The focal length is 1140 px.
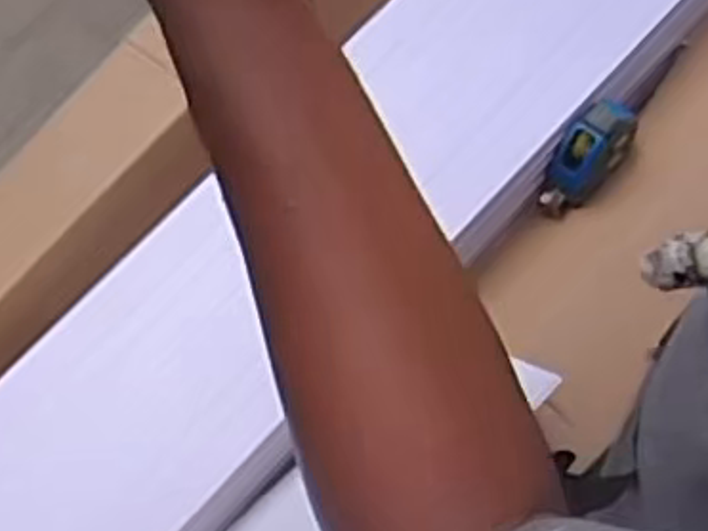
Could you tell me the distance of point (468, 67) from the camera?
106.9 cm

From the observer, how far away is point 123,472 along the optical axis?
101.5 centimetres

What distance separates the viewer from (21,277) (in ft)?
3.309

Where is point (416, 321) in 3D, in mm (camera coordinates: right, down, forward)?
(24, 22, 436)

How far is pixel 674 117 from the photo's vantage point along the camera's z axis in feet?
3.652

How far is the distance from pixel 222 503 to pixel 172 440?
0.235ft

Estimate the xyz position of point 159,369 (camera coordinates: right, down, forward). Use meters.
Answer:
(-0.174, 0.093, 1.028)

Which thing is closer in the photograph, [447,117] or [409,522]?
[409,522]

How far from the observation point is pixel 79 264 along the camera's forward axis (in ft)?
3.329

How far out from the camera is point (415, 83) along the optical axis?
106.0 cm

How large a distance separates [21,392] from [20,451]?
0.168 ft

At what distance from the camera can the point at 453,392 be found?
1.440 feet

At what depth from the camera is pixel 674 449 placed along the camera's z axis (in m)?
0.456

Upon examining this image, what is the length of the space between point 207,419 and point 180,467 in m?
0.048

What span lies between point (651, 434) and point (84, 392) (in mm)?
650

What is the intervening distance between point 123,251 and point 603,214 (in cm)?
44.8

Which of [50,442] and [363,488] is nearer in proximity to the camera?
[363,488]

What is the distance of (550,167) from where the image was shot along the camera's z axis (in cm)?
107.2

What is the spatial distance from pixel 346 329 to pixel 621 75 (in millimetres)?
736

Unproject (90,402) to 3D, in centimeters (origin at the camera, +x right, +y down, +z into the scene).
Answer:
(-23.2, 12.1, 101.8)

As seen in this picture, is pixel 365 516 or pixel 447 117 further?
pixel 447 117
